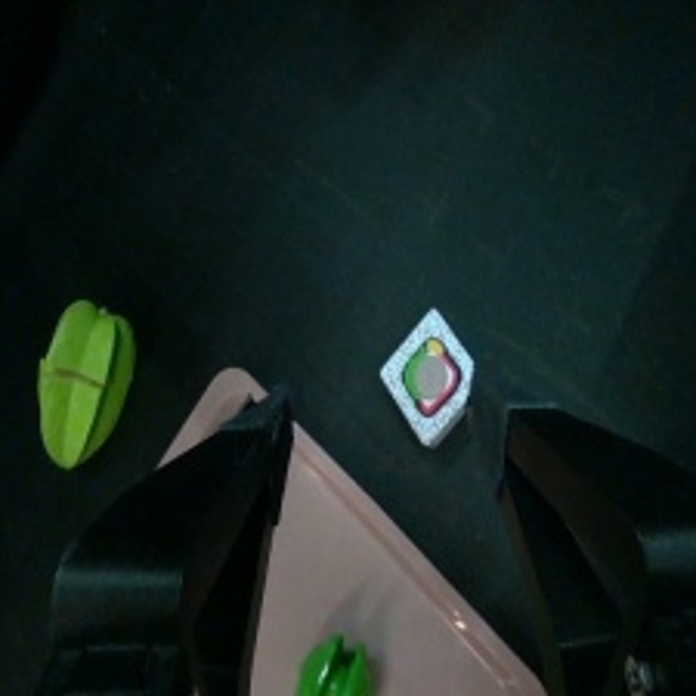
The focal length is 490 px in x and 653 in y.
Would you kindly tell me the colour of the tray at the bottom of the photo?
The tray is a pale pinkish beige.

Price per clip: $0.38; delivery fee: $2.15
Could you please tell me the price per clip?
$0.38 per clip

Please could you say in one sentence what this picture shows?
The picture shows a gripper's view of a few small objects and a tray on a dark surface.

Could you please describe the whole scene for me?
A dark surface is seen from above, with a ridged green object on the left and a small diamond-shaped item with a colourful design near the middle. A pale pinkish tray with a rounded corner extends in from the bottom, holding a bright green object that is partly cut off. Two dark gripper fingers reach in from the lower left and lower right.

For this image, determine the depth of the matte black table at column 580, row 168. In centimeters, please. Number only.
25

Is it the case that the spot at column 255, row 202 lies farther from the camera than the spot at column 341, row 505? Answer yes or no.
Yes

